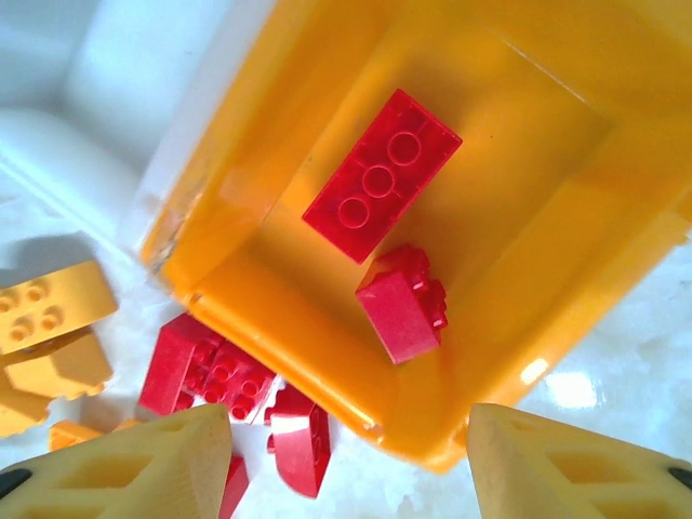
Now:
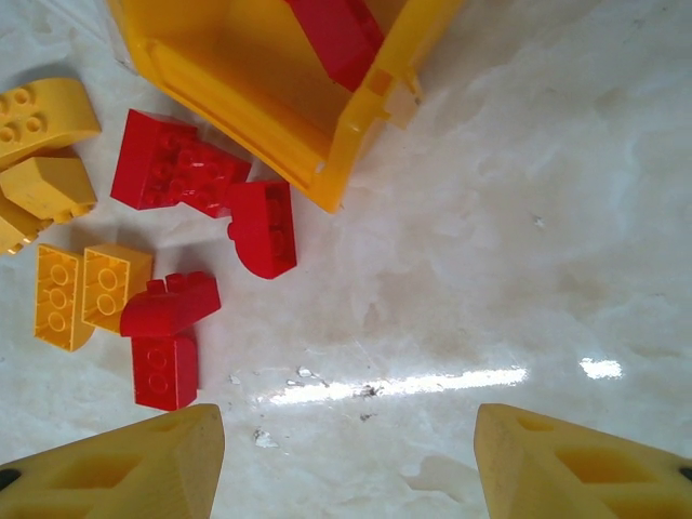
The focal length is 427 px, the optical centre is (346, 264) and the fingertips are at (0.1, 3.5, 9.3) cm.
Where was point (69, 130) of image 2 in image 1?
[87, 321]
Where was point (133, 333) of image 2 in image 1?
out of view
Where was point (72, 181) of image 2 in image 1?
[88, 363]
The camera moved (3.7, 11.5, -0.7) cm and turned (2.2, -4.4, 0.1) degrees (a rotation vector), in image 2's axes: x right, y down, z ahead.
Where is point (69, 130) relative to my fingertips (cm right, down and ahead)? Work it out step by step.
Same point in image 1: (87, 321)
Lens distortion: small
With the camera's turn undone = (87, 321) rotated by (-2.2, 4.4, -0.1) degrees = (129, 335)
Shift in y = 335 - 130 = 205 px
Pixels from centre = 335 - 264 = 71 px
Depth = (focal length · move down - pixels from centre · move ahead) / shift = (427 · 11.5 - 71 · (-0.7)) / 205 = (4910.5 - (-49.7)) / 205 = 4960.2 / 205 = 24.2 cm
Right of the camera ≈ -15.9 cm
Down from the camera ≈ -7.7 cm
From the fingertips = (right, down, depth) - fingertips = (-15.9, -7.7, 24.2) - (0.1, 3.5, 9.3) = (-16.0, -11.2, 14.9) cm
Between the fingers? no
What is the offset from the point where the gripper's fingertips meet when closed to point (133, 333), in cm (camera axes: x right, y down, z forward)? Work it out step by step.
Same point in image 1: out of view, so can't triangulate
Depth by eye ≈ 21.7 cm
Right of the camera = (x - centre x) · depth / focal length = (133 - 346) · 21.7 / 427 = -10.8 cm
Down from the camera = (y - centre y) · depth / focal length = (333 - 264) · 21.7 / 427 = 3.5 cm
From the fingertips = (right, down, depth) - fingertips = (-10.8, 3.5, 21.7) - (0.1, 3.5, 9.3) = (-10.9, 0.0, 12.4) cm
Between the fingers? no
